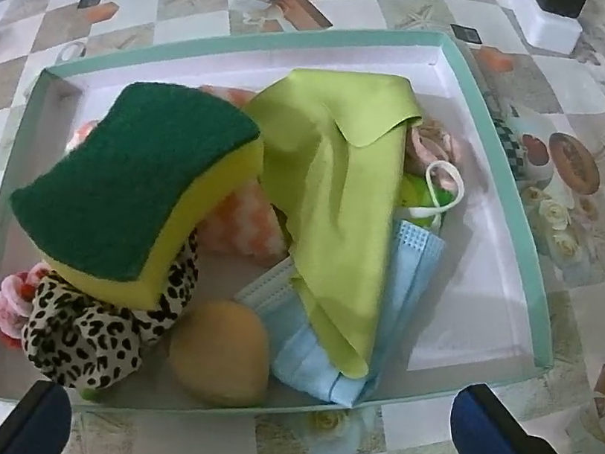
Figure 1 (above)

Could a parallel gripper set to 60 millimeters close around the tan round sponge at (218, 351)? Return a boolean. true
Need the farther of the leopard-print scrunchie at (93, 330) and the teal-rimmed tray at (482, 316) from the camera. teal-rimmed tray
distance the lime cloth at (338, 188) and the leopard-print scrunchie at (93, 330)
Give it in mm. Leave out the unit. 125
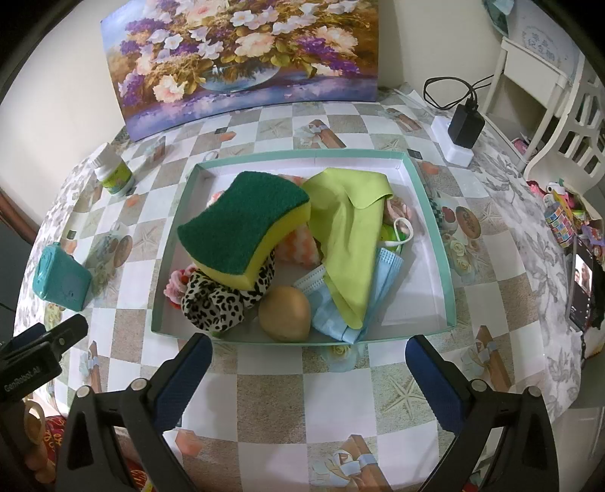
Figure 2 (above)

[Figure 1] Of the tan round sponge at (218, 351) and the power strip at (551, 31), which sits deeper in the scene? power strip
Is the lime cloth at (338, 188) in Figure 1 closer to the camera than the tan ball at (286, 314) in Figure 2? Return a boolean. false
